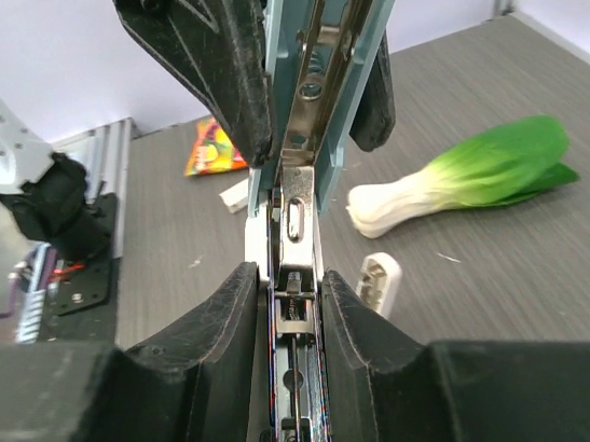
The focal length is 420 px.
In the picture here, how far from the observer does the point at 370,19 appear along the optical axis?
110mm

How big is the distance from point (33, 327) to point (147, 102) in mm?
441

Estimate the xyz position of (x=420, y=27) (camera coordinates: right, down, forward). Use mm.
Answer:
(233, -361, 785)

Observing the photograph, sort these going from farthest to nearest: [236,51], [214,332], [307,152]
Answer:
[307,152]
[236,51]
[214,332]

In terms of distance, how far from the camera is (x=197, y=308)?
10.2 cm

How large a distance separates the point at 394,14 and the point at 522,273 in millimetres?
548

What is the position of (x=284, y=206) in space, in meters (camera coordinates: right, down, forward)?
(-0.004, -0.005, 0.142)

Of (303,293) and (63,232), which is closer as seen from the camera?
(303,293)

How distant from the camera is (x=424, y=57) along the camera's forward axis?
0.70 m

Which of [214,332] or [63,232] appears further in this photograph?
[63,232]

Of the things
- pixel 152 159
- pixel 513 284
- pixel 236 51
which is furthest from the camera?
pixel 152 159

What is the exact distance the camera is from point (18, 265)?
0.57m

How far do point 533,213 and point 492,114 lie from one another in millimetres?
180

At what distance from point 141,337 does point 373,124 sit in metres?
0.41

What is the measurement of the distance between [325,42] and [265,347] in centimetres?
8.8

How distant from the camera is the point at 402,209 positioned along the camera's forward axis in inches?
17.66

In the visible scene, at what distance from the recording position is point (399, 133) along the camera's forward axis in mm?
589

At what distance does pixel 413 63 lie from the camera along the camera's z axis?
69.4 centimetres

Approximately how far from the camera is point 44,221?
46.9cm

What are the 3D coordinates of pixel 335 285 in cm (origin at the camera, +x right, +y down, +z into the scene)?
(1.2, 1.8, 12.1)

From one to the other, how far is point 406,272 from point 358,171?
16.8cm

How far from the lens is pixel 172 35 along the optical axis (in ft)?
0.46
